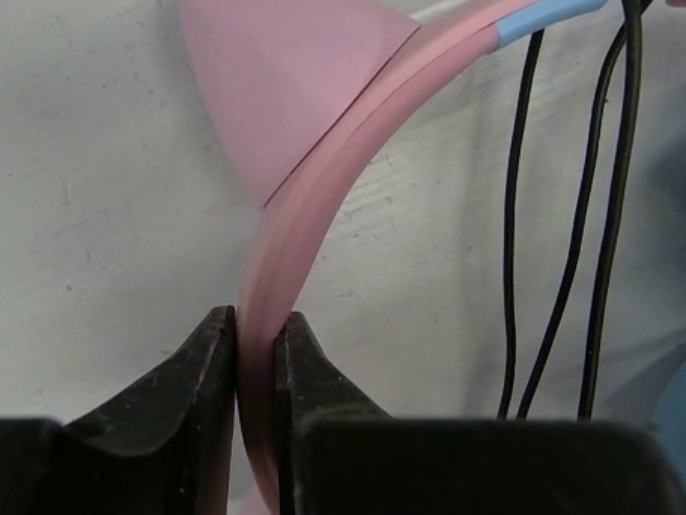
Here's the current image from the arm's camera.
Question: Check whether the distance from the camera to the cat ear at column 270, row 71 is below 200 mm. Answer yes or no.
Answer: yes

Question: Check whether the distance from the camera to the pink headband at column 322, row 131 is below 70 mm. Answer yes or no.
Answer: no

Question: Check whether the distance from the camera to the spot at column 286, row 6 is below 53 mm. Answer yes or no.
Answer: no

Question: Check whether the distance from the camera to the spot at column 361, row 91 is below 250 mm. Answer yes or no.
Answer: yes

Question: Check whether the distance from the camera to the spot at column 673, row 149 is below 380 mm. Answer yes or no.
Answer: yes

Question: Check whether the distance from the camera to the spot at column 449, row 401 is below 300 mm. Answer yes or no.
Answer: yes

